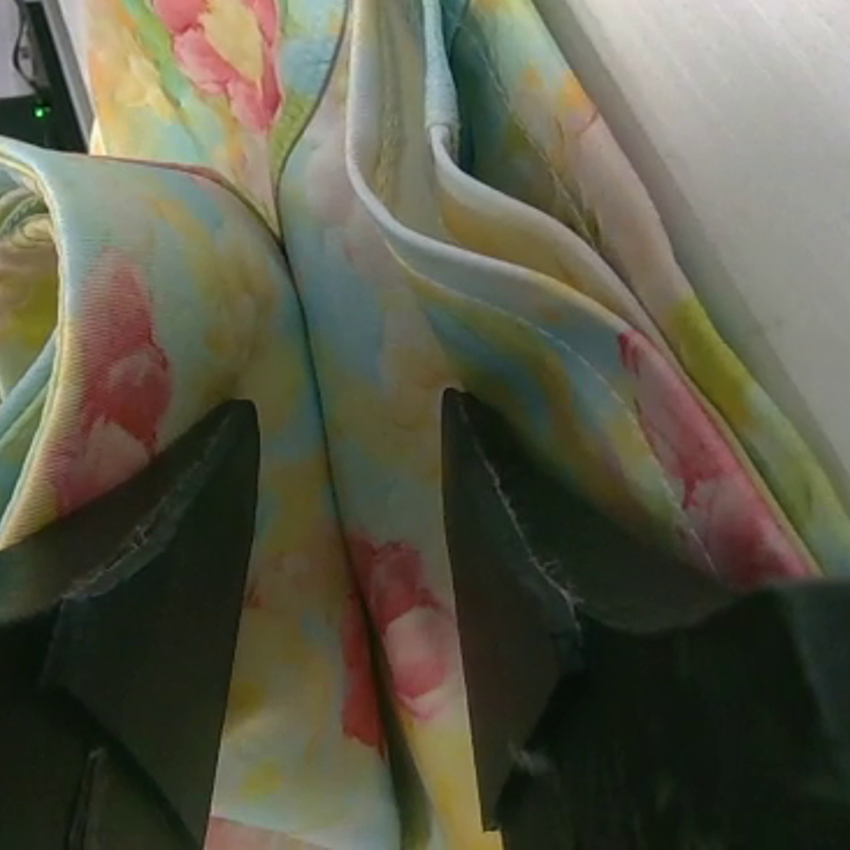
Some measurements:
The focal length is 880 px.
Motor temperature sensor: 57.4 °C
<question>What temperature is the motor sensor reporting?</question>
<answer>The motor sensor is reporting 57.4 °C.</answer>
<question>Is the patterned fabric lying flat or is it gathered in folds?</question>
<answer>Gathered in folds</answer>
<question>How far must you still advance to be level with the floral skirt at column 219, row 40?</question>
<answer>8.2 cm</answer>
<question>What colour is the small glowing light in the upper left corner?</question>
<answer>The small light is green.</answer>
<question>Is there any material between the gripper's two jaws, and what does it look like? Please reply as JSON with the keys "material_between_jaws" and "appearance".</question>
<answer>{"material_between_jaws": true, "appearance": "multicoloured floral fabric"}</answer>
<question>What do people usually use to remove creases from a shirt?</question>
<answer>An iron</answer>
